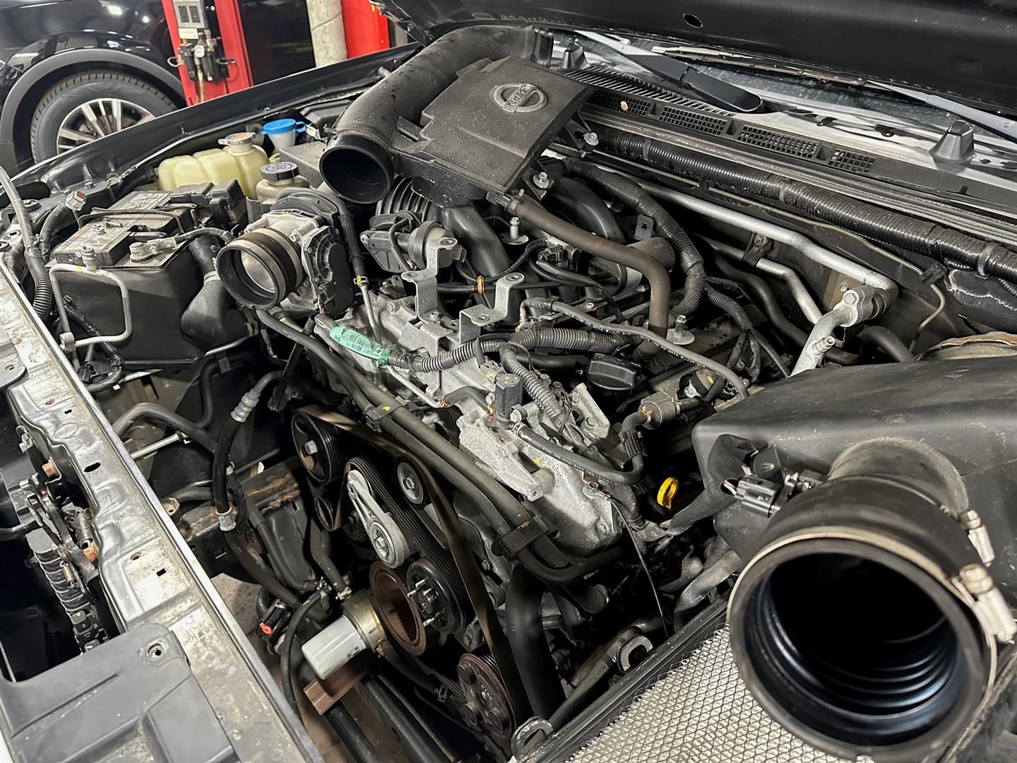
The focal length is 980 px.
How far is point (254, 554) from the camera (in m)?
1.937
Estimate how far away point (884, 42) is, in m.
1.289
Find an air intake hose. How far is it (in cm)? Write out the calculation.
Position in the image: (407, 101)
Edge pixels: (325, 180), (529, 27)
Apparent size = √((529 − 325)² + (180 − 27)²) = 255 px
Real size ≈ 43.0 cm
Depth = focal length × real size ÷ apparent size = 980 × 43.0 ÷ 255 = 165.3 cm
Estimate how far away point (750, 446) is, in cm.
111.0
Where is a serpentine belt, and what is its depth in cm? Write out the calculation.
Position in the image: (455, 552)
Edge pixels: (316, 405), (532, 713)
Apparent size = √((532 − 316)² + (713 − 405)²) = 376 px
Real size ≈ 59.8 cm
Depth = focal length × real size ÷ apparent size = 980 × 59.8 ÷ 376 = 155.9 cm
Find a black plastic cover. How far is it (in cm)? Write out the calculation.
Position in the image: (487, 128)
Edge pixels: (414, 177), (566, 78)
Apparent size = √((566 − 414)² + (177 − 78)²) = 181 px
Real size ≈ 29.1 cm
Depth = focal length × real size ÷ apparent size = 980 × 29.1 ÷ 181 = 157.6 cm
